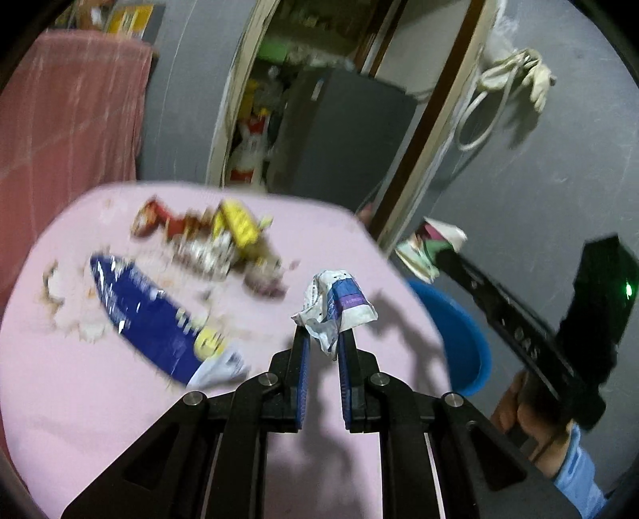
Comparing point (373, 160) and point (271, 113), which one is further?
point (271, 113)

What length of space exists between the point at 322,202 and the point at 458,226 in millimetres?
689

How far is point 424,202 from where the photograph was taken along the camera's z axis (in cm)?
91.1

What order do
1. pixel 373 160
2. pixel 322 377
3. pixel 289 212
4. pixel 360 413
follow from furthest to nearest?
pixel 373 160, pixel 289 212, pixel 322 377, pixel 360 413

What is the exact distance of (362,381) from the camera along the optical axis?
77 millimetres

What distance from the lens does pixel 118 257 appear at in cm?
17.3

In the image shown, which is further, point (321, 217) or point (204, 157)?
point (204, 157)

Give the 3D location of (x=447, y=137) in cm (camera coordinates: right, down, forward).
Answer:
(47.1, -49.0, 73.1)

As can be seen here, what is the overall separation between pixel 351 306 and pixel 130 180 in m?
0.600

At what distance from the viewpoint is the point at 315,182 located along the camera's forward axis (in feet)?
3.748

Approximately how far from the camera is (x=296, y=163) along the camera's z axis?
108.2cm

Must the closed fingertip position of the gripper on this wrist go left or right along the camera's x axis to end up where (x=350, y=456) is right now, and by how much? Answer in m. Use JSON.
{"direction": "right", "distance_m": 0.020}

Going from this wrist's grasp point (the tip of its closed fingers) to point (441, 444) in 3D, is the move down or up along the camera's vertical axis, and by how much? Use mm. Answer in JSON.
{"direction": "down", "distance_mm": 19}

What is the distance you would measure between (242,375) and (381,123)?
1.214 metres

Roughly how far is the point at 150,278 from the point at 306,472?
0.189 meters

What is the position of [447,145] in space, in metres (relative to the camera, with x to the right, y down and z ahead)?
(0.480, -0.466, 0.752)

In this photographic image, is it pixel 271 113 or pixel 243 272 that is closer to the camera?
pixel 243 272

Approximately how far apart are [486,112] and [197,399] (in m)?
1.059

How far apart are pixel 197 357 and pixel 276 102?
5.483 ft

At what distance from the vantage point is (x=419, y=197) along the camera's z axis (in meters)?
0.896

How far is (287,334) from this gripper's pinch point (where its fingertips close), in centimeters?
5.6

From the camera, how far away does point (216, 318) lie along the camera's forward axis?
0.165 meters

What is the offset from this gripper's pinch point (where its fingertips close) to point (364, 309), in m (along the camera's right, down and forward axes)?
(0.019, -0.017, -0.024)

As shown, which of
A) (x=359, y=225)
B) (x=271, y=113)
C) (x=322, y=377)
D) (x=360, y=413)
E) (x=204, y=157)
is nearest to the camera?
(x=360, y=413)

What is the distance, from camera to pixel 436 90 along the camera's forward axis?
69.9 cm

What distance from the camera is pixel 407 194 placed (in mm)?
905

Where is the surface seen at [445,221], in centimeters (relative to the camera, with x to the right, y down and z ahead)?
(49.9, -18.9, 88.1)
